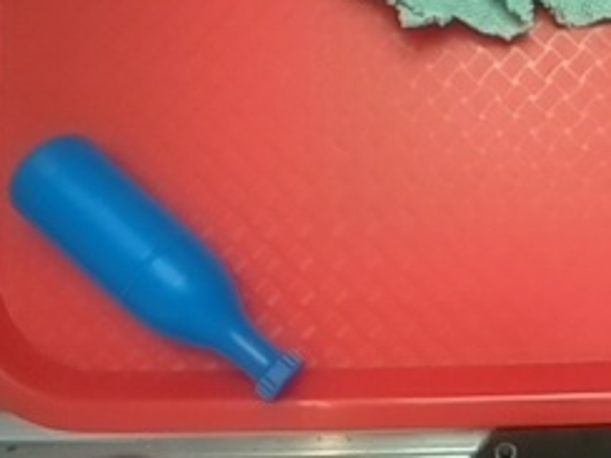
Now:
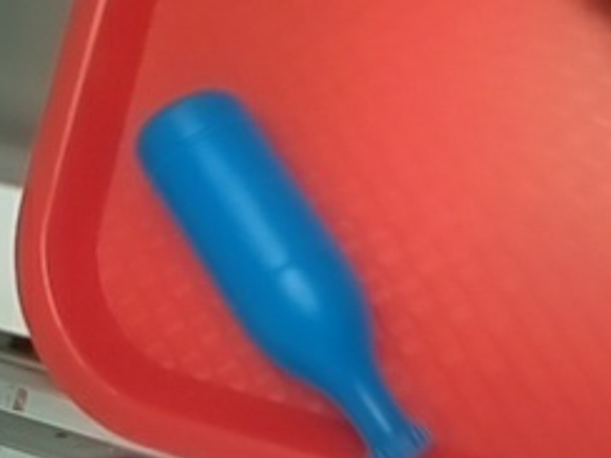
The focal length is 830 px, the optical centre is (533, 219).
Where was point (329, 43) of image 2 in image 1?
[147, 75]
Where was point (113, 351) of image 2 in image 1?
[35, 364]
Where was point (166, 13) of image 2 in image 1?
[5, 81]
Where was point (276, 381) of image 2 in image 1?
[174, 353]
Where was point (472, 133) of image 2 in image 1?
[280, 120]
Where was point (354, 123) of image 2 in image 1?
[184, 134]
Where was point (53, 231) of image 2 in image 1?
out of view
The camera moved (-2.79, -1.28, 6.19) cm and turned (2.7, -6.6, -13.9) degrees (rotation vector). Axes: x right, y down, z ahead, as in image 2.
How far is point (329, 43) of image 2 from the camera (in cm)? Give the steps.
Same point in image 1: (147, 75)
Lens distortion: too large to triangulate
Estimated depth ~ 23.9 cm
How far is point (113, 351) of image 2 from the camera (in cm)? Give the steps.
Same point in image 1: (35, 364)
Lens distortion: too large to triangulate
Estimated depth ~ 22.9 cm
